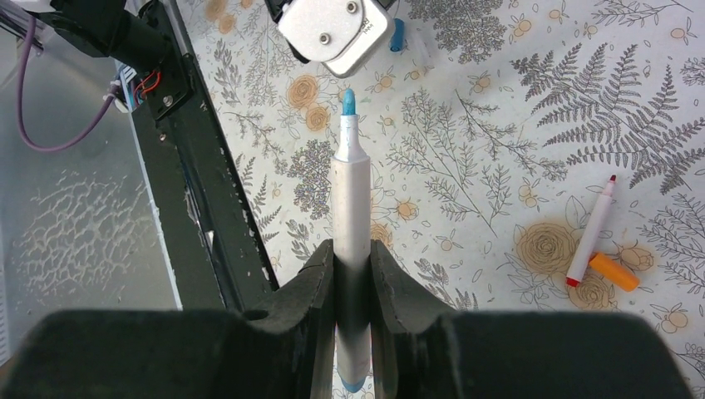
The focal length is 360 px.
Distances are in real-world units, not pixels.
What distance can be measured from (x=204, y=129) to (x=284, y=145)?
0.127 meters

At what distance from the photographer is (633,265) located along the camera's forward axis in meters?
0.253

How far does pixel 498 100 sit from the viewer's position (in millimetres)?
313

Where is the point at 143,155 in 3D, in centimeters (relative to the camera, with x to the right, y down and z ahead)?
(-29.0, -6.5, 48.7)

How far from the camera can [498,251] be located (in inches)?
11.44

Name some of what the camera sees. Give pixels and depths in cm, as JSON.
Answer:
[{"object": "red pen", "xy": [590, 233], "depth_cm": 26.1}, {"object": "white pen", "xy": [351, 191], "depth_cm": 11.0}, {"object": "orange cap", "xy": [613, 271], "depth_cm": 25.0}]

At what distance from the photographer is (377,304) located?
90mm

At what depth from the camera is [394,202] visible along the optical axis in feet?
1.097

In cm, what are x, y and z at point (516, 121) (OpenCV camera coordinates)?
(13.6, -6.9, 30.4)

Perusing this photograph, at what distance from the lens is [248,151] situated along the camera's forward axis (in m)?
0.417

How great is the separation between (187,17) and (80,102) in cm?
24.5

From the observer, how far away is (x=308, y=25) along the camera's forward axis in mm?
183

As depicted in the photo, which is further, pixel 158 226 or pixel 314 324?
pixel 158 226

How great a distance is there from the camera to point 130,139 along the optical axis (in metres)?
0.508

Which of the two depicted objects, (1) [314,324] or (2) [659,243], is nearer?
(1) [314,324]

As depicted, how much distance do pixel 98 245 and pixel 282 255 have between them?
305 millimetres

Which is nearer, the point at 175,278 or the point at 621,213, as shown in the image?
the point at 621,213

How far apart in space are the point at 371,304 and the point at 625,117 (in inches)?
10.58
